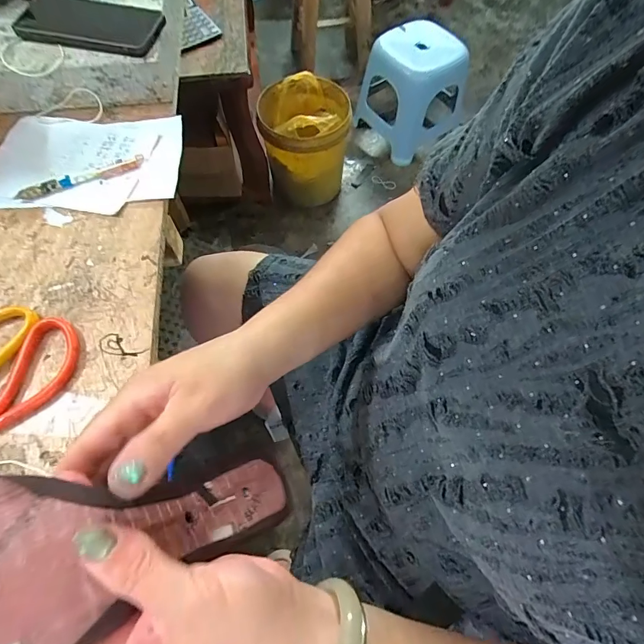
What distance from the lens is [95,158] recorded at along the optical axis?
1.567 ft

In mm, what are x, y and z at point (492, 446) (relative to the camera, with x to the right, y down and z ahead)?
(98, 71, 223)

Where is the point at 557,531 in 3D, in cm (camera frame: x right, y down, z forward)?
(10.9, 9.7, 17.9)

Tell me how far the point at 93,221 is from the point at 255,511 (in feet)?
1.16

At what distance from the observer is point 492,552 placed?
20.5cm

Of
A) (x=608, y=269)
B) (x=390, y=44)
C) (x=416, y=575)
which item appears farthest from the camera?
(x=390, y=44)

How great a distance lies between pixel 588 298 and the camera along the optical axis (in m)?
0.19

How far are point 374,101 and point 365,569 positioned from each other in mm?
1490

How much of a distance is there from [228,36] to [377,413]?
1.01 meters

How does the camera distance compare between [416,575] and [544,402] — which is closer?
[544,402]

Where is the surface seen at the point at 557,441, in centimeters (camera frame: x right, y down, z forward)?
(11.8, 6.0, 19.5)

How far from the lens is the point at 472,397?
0.24 meters

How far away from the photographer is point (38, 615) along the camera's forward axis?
6.33 inches

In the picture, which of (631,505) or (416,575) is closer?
(631,505)

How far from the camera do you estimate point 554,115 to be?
198 mm

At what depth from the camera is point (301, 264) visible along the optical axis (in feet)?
1.88

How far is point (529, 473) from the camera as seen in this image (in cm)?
19.9

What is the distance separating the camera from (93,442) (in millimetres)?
217

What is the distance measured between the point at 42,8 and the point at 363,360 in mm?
625

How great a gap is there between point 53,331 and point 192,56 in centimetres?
84.3

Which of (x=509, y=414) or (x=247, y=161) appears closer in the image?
(x=509, y=414)

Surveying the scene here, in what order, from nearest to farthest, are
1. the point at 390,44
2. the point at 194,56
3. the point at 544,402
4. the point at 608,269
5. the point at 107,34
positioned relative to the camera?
the point at 608,269
the point at 544,402
the point at 107,34
the point at 194,56
the point at 390,44

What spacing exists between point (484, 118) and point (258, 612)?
31.4cm
